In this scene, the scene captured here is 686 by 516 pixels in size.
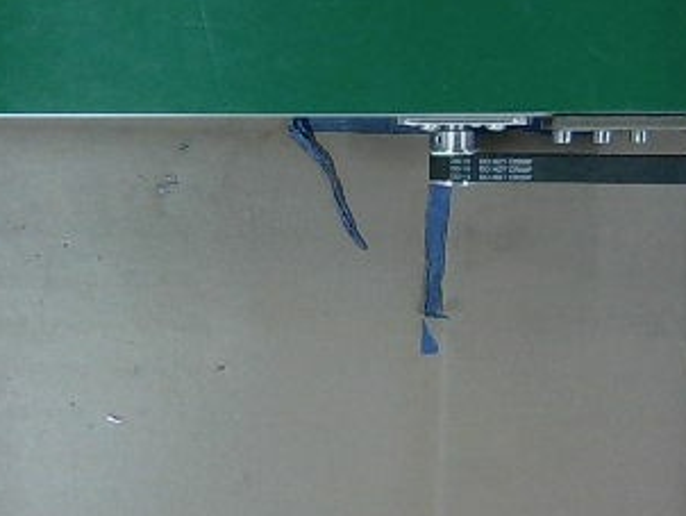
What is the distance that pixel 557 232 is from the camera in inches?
18.10

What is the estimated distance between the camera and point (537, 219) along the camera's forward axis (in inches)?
18.07

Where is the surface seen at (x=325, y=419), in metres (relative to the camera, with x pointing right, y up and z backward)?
(-0.008, -0.072, -0.472)

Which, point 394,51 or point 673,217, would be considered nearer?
point 394,51

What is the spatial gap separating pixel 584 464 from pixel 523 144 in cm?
15.9

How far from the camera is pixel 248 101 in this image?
383mm

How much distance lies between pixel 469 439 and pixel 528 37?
186mm

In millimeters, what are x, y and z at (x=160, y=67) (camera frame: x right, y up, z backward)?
(-66, 69, -382)

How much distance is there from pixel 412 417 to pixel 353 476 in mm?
38

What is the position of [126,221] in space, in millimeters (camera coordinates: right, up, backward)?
(-94, 16, -460)

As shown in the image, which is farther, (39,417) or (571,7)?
(39,417)

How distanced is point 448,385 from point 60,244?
0.595 ft

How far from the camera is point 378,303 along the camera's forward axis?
464 mm

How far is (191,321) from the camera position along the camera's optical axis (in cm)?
46.6

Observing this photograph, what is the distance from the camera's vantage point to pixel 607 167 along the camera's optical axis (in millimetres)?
393

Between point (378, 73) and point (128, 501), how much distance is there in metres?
0.228

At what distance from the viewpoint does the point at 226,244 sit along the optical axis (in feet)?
1.514

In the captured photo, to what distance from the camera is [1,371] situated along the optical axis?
470mm

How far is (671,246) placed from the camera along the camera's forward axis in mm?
460

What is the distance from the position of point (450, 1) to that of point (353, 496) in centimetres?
22.5

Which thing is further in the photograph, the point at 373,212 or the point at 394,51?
the point at 373,212
